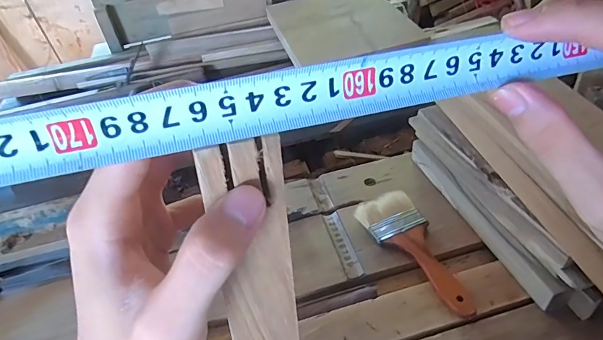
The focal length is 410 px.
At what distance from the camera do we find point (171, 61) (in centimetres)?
106.6

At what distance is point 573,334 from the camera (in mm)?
415

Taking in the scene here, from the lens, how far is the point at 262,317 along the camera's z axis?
0.182 m

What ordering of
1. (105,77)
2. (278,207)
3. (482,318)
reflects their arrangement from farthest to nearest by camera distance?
(105,77), (482,318), (278,207)

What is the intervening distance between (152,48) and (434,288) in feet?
3.049

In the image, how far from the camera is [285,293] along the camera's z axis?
0.588ft

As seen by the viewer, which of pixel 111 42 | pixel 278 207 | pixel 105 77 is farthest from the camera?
pixel 111 42

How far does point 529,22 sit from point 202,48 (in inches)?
40.40

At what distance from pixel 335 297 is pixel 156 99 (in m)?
0.394

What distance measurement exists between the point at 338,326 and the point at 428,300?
10.6 centimetres

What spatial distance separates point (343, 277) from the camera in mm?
498

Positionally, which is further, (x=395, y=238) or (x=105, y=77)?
(x=105, y=77)

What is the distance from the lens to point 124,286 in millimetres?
154

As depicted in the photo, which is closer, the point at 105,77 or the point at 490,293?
the point at 490,293

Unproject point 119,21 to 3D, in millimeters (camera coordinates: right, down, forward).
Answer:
(-526, -429, 1179)

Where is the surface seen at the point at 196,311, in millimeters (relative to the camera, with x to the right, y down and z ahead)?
(-35, 46, 135)

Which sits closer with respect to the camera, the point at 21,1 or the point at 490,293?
the point at 490,293

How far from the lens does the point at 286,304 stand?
0.182 metres

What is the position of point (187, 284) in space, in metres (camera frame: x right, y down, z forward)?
(-0.037, 0.037, 0.132)

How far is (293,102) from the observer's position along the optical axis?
0.148 metres

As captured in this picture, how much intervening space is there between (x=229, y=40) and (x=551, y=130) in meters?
1.027

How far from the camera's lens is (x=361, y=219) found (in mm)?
546

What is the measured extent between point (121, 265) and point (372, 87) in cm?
11.7
